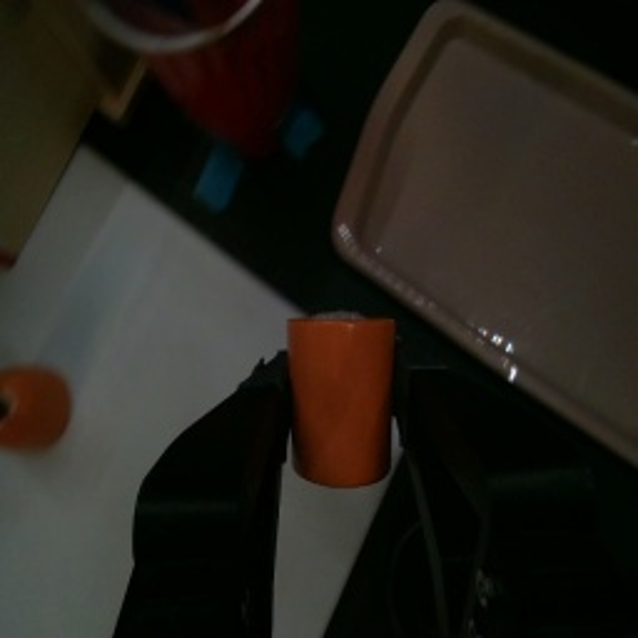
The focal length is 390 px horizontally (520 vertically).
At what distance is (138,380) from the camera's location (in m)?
0.262

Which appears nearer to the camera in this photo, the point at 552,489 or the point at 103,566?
the point at 552,489

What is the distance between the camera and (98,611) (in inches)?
9.48

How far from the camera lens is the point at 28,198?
0.265 metres

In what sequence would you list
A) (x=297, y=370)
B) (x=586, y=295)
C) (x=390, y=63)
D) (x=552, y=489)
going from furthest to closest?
(x=390, y=63)
(x=586, y=295)
(x=297, y=370)
(x=552, y=489)

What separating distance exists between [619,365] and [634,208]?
76 mm

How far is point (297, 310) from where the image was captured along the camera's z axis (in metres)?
0.257

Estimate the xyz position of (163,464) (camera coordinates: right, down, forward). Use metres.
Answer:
(-0.031, 0.022, 0.078)

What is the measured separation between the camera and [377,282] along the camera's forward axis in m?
0.249

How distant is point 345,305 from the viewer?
0.254 meters

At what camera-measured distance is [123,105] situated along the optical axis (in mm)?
274

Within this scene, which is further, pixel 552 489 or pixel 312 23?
pixel 312 23

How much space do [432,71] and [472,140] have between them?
0.157ft

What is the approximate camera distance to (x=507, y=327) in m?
0.239

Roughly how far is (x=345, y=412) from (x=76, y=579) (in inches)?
9.22

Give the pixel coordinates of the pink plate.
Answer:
(534, 213)

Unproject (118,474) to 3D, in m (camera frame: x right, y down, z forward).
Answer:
(-0.131, 0.076, 0.254)

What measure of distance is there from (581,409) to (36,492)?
1.137 ft
